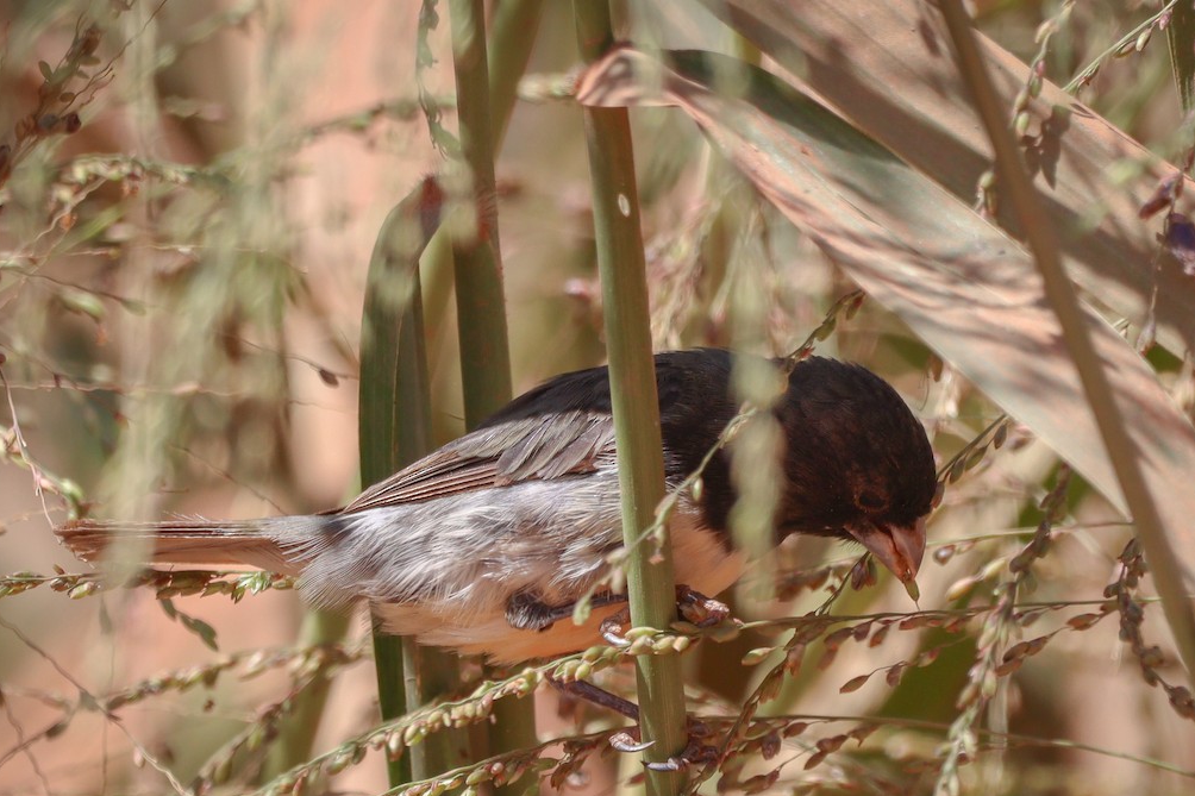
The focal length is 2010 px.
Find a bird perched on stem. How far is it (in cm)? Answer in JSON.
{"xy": [564, 507], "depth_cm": 24.9}
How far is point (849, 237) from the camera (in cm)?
17.3
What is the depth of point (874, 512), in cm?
24.5
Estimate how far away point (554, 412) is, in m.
0.252
